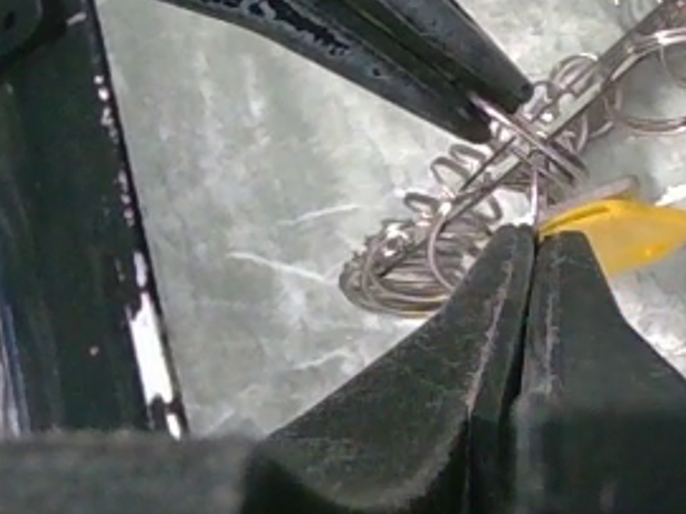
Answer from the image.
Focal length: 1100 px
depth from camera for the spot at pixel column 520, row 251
Estimated at 13.1 centimetres.
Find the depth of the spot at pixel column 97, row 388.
Close to 38.3 centimetres.
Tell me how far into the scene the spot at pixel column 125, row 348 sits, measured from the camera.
Depth: 37.8 centimetres.
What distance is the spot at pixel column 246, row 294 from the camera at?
35.2 centimetres.
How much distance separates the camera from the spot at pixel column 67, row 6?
About 40.3 centimetres.
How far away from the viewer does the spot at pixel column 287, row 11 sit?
About 13.2 centimetres.
